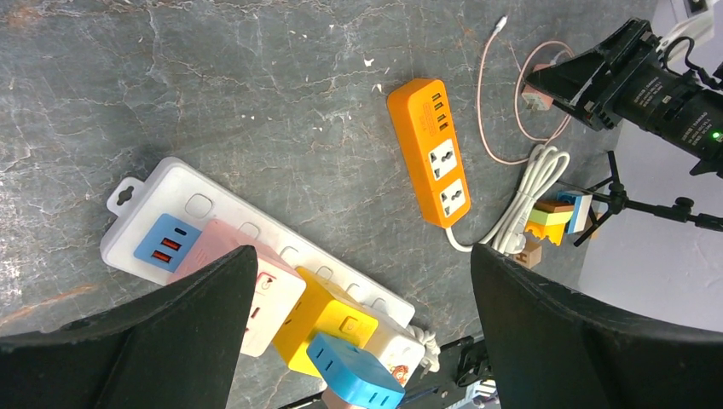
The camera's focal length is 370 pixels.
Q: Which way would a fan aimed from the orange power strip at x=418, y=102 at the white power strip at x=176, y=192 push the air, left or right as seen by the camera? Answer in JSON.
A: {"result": "left"}
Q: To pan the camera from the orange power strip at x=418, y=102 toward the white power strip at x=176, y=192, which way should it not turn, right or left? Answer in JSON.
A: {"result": "right"}
